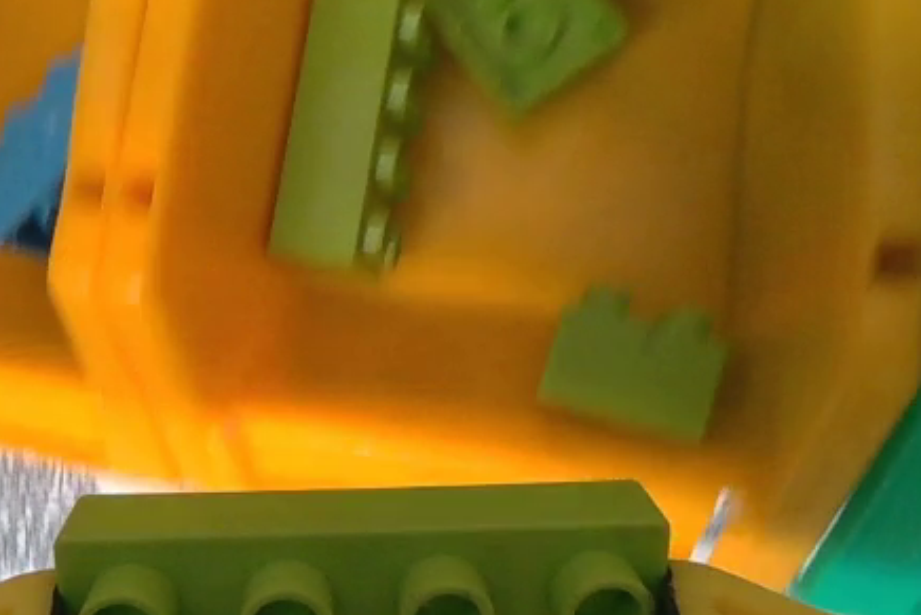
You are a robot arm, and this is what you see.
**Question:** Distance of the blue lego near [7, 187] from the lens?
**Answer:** roughly 19.5 cm

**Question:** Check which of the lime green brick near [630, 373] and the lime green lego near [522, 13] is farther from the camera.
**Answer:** the lime green lego

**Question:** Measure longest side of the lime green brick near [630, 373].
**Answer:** roughly 3.1 cm

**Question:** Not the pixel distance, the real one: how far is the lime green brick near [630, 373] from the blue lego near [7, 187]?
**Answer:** roughly 14.6 cm

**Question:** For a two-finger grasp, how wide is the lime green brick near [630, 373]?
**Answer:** roughly 1.9 cm

